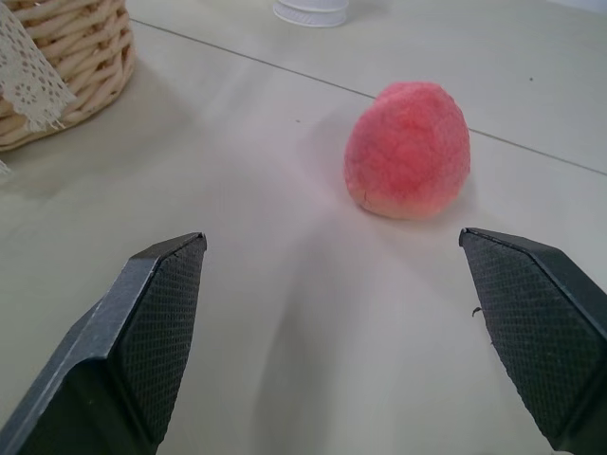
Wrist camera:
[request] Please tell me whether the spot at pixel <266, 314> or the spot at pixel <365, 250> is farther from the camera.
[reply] the spot at pixel <365, 250>
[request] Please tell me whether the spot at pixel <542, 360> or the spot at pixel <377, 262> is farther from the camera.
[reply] the spot at pixel <377, 262>
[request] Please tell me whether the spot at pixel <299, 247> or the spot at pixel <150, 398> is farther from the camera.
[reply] the spot at pixel <299, 247>
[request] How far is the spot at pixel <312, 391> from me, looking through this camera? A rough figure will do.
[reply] approximately 12 cm
